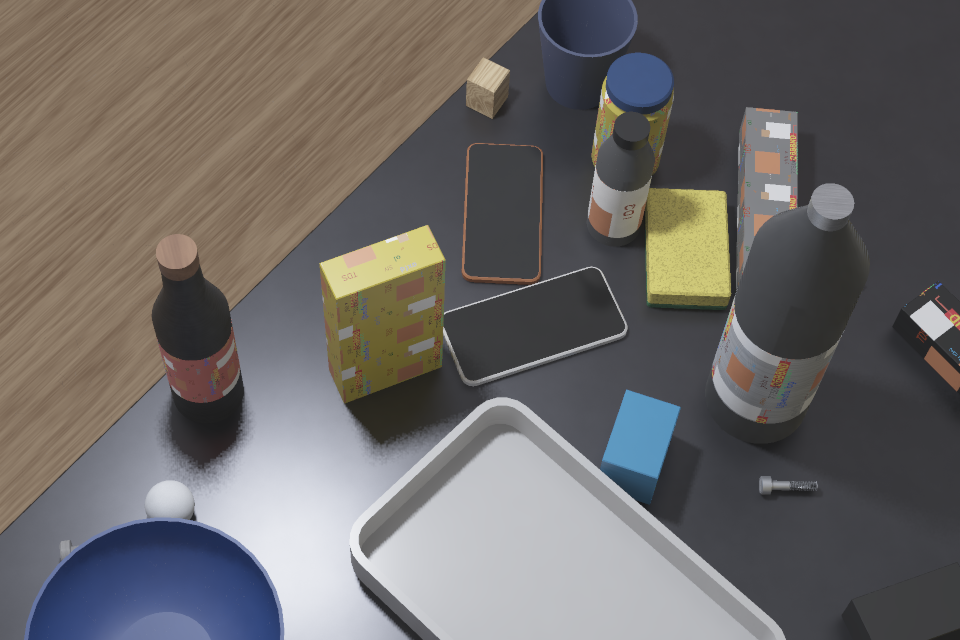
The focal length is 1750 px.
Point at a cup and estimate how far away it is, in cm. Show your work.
Location: (583, 36)
Edge pixels: (542, 55), (625, 55)
Apparent span = 625 − 542 = 83 px
Actual span ≈ 7.5 cm
Depth = focal length × actual span ÷ apparent span = 1750 × 7.5 ÷ 83 = 158.1 cm
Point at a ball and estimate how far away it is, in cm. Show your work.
Location: (170, 501)
Edge pixels: (146, 498), (193, 500)
Apparent span = √((193 − 146)² + (500 − 498)²) = 47 px
Actual span ≈ 3.7 cm
Depth = focal length × actual span ÷ apparent span = 1750 × 3.7 ÷ 47 = 137.8 cm
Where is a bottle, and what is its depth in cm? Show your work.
Location: (621, 182)
Edge pixels: (594, 173), (649, 184)
Apparent span = √((649 − 594)² + (184 − 173)²) = 56 px
Actual span ≈ 4.8 cm
Depth = focal length × actual span ÷ apparent span = 1750 × 4.8 ÷ 56 = 150.0 cm
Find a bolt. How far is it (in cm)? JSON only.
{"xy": [784, 485], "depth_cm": 144.9}
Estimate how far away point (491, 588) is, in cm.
140.6
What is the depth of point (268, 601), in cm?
135.3
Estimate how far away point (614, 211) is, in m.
1.52
